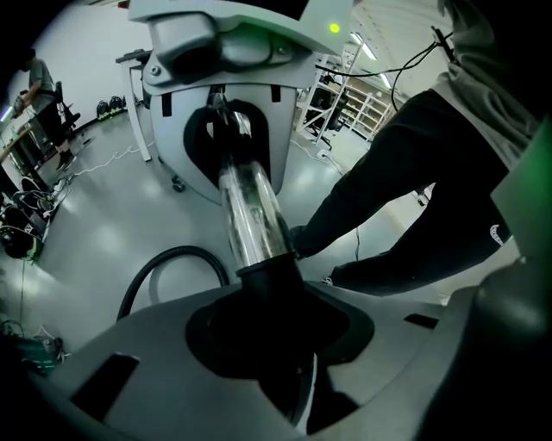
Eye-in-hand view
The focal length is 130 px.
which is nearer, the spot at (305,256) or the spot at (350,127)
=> The spot at (305,256)
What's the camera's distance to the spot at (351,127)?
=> Approximately 4.99 metres
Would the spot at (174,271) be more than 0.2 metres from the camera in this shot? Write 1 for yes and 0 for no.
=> 1
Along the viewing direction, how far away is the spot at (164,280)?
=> Approximately 0.42 metres
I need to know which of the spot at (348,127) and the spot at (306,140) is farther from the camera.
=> The spot at (348,127)
